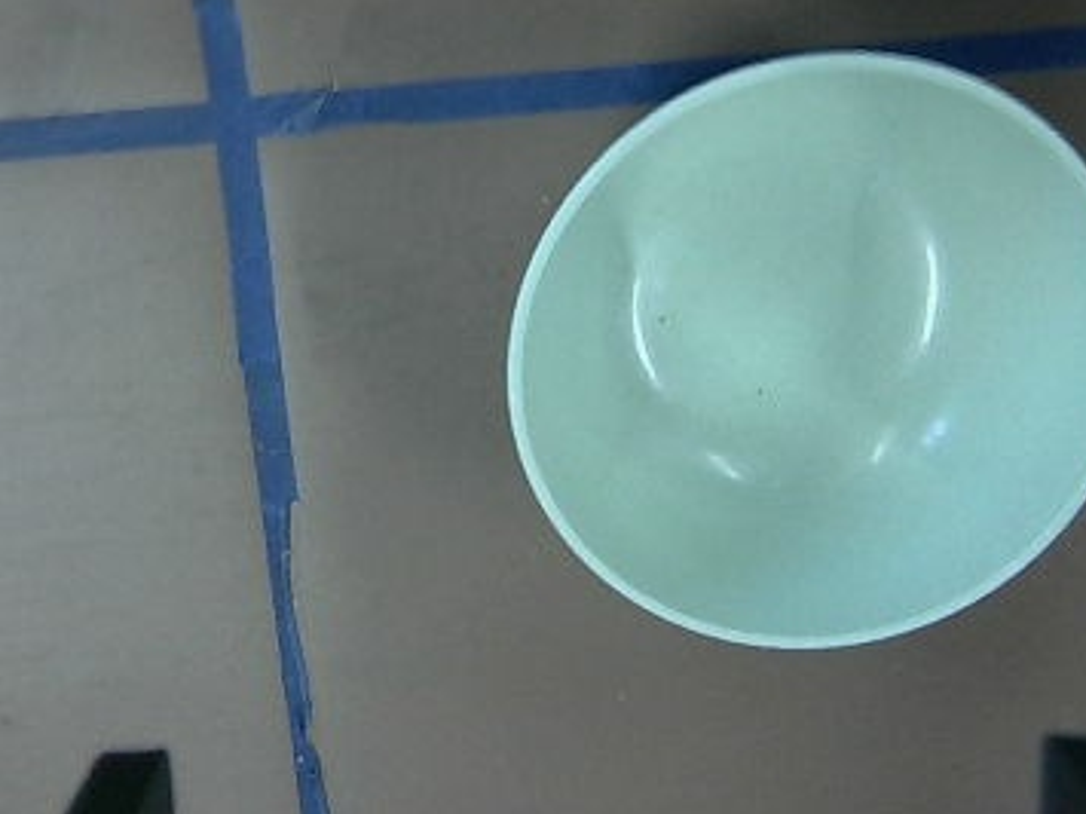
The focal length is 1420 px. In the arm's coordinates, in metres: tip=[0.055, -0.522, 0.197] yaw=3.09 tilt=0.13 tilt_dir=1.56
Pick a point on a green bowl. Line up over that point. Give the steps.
Green bowl: pixel (824, 347)
Where the gripper would land: (542, 354)
Error right in the image ~ 0.072 m
Error up in the image ~ -0.014 m
Image right, in the arm's axes = (cos(yaw), sin(yaw)) = (cos(3.09), sin(3.09)) = (-0.999, 0.052)
Image up, in the arm's axes = (-sin(yaw), cos(yaw)) = (-0.052, -0.999)
Move = error right * image right + error up * image up = 0.072 * (-0.999, 0.052) + (-0.014) * (-0.052, -0.999) = (-0.071, 0.018) m
Target = tip + move = (0.055, -0.522) + (-0.071, 0.018) = (-0.016, -0.504) m
Length of the move = sqrt((-0.071)**2 + 0.018**2) = 0.073 m
Lined up before the move (within 0.02 m)? 0.073 >= 0.02, so no
